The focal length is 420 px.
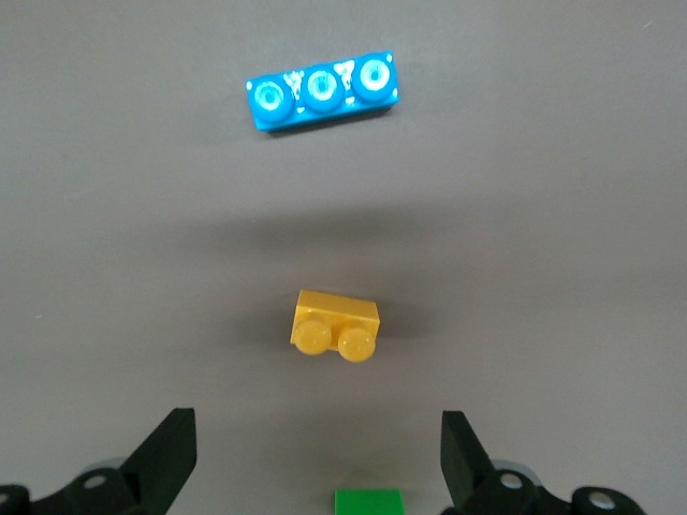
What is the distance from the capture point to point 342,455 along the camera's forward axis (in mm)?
381

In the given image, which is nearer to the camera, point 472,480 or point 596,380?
point 472,480

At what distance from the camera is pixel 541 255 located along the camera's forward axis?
1.099 feet

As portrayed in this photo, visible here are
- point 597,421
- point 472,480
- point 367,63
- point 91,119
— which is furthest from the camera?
point 597,421

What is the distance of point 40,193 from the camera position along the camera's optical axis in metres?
0.305

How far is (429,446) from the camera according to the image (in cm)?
38.2

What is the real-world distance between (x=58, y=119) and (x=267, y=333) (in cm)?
21.8

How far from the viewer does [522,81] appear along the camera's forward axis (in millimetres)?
298

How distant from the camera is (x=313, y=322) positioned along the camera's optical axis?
29.3 centimetres

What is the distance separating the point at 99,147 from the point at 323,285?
193mm

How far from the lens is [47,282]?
1.064 ft

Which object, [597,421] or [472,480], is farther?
[597,421]

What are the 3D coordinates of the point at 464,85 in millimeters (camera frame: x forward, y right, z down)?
(297, 84, -127)

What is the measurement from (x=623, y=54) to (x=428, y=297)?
0.226 meters

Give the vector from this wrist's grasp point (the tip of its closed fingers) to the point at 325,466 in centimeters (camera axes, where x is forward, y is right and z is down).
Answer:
(21.9, -0.9, 12.7)

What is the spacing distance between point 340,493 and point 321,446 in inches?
2.09

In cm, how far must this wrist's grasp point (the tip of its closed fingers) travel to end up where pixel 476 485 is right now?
6.9

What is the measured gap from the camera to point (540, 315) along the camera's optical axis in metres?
0.350

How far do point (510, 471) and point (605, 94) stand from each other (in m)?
0.302

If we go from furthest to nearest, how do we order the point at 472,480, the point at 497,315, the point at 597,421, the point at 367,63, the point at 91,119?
the point at 597,421, the point at 497,315, the point at 91,119, the point at 367,63, the point at 472,480

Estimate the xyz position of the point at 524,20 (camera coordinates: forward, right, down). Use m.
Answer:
(0.287, 0.123, -0.168)

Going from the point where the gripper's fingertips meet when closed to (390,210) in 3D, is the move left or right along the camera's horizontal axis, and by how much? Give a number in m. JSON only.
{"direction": "right", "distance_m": 0.044}

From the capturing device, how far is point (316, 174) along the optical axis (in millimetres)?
310

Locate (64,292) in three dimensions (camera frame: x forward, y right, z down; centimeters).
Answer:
(32.7, -22.4, 2.4)

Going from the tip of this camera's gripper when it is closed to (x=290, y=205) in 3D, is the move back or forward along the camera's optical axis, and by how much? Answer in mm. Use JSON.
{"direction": "forward", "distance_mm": 151}

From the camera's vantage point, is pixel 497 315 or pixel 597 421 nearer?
pixel 497 315

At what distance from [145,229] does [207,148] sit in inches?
3.11
